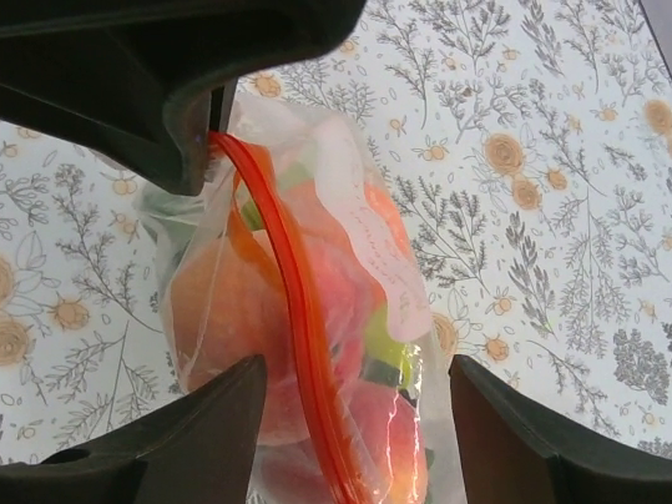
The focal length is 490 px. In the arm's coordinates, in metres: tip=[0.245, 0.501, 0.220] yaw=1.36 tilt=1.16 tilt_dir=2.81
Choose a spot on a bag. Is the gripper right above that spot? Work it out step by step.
Bag: at (287, 265)
Going straight down, the gripper lands at: (278, 407)
Offset right in the picture ≈ -0.024 m
Offset up in the picture ≈ 0.023 m
Picture right, in the arm's axes = (cos(yaw), sin(yaw)) = (cos(1.36), sin(1.36)) = (0.209, 0.978)
Picture up, in the arm's axes = (-sin(yaw), cos(yaw)) = (-0.978, 0.209)
Move = offset right × picture right + offset up × picture up = -0.024 × (0.209, 0.978) + 0.023 × (-0.978, 0.209) = (-0.028, -0.019) m
New position = tip + move = (0.245, 0.501) + (-0.028, -0.019) = (0.217, 0.482) m
Length of the move = √((-0.028)² + (-0.019)²) = 0.034 m
Lined up (within 0.02 m)? 0.034 ≥ 0.02, so no
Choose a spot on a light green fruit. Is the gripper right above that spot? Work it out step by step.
Light green fruit: at (378, 342)
Going straight down, the gripper lands at: (278, 407)
Offset right in the picture ≈ 0.010 m
Offset up in the picture ≈ 0.010 m
Picture right, in the arm's axes = (cos(yaw), sin(yaw)) = (cos(1.36), sin(1.36)) = (0.209, 0.978)
Picture up, in the arm's axes = (-sin(yaw), cos(yaw)) = (-0.978, 0.209)
Move = offset right × picture right + offset up × picture up = 0.010 × (0.209, 0.978) + 0.010 × (-0.978, 0.209) = (-0.008, 0.012) m
New position = tip + move = (0.245, 0.501) + (-0.008, 0.012) = (0.237, 0.513) m
Length of the move = √((-0.008)² + 0.012²) = 0.014 m
Lined up (within 0.02 m)? 0.014 < 0.02, so yes
